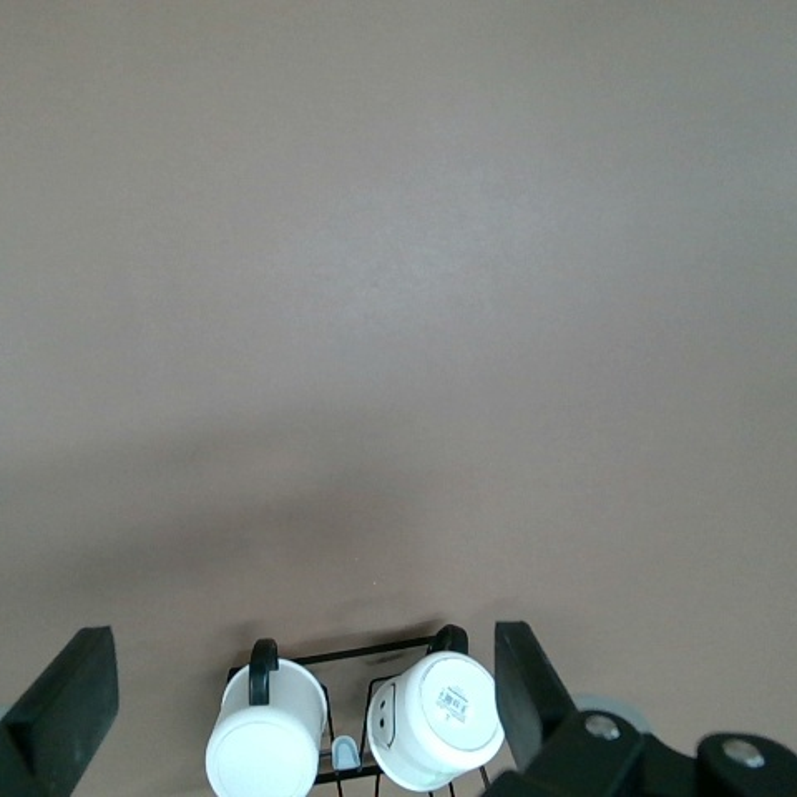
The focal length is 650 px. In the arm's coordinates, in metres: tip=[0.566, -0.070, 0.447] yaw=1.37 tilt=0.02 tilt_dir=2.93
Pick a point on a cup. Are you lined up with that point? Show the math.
Cup: pixel (263, 754)
Going straight down, the gripper lands at: (333, 420)
Offset right in the picture: about -0.057 m
Offset up in the picture: about -0.244 m
Picture right, in the arm's axes = (cos(yaw), sin(yaw)) = (cos(1.37), sin(1.37)) = (0.199, 0.980)
Picture up, in the arm's axes = (-sin(yaw), cos(yaw)) = (-0.980, 0.199)
Move = offset right * picture right + offset up * picture up = -0.057 * (0.199, 0.980) + (-0.244) * (-0.980, 0.199) = (0.228, -0.104) m
Goal = tip + move = (0.566, -0.070) + (0.228, -0.104) = (0.794, -0.174) m
Distance to move = sqrt(0.228^2 + (-0.104)^2) = 0.251 m
Lined up (within 0.02 m)? 0.251 >= 0.02, so no
